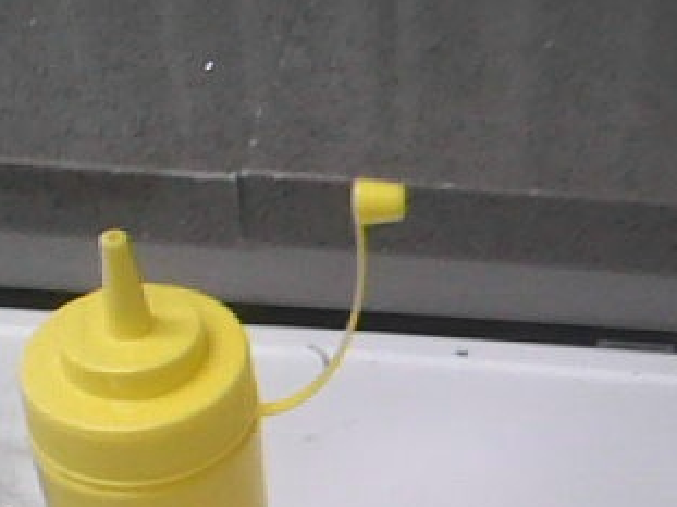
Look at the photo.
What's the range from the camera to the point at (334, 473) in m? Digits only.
0.467

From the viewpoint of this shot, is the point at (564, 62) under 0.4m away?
No

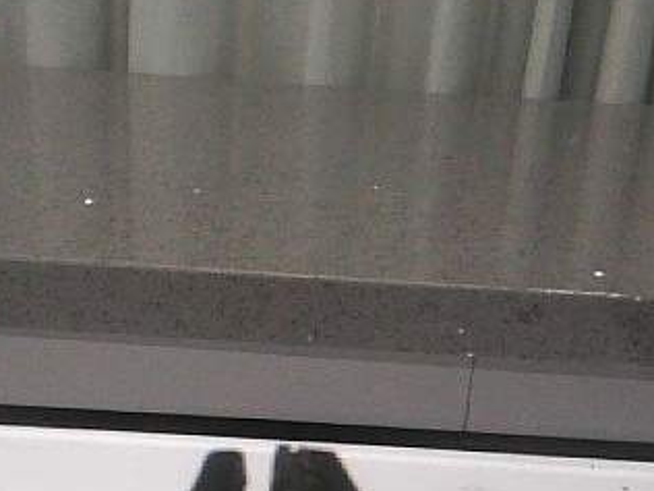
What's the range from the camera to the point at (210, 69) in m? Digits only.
1.144

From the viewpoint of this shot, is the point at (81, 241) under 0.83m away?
Yes

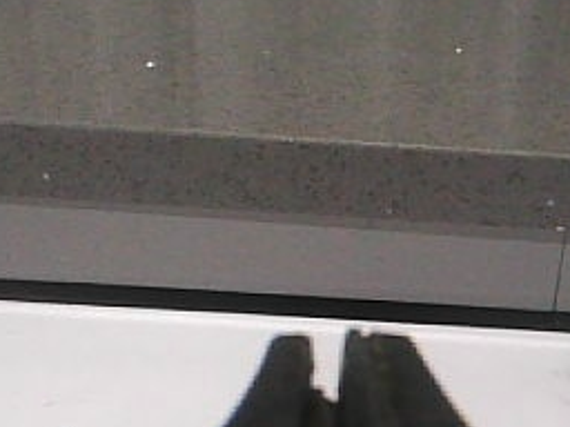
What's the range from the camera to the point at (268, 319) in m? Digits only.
0.554

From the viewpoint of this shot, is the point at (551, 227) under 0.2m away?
No

